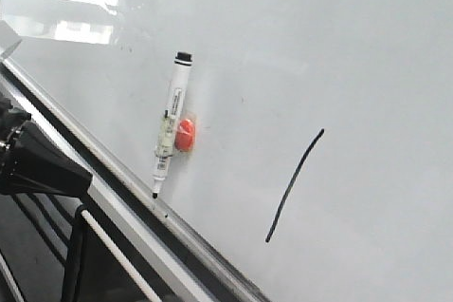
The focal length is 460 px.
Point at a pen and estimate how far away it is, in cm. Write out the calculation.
Position in the image: (177, 89)
Edges: (154, 198), (184, 53)
Size in pixels = sqrt((184 - 154)^2 + (198 - 53)^2) = 148 px
Real size: about 14.6 cm
Distance = focal length * real size / size in pixels = 460 * 14.6 / 148 = 45.4 cm
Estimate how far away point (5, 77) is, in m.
0.872
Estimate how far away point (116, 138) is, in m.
0.537
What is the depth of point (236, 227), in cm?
38.4
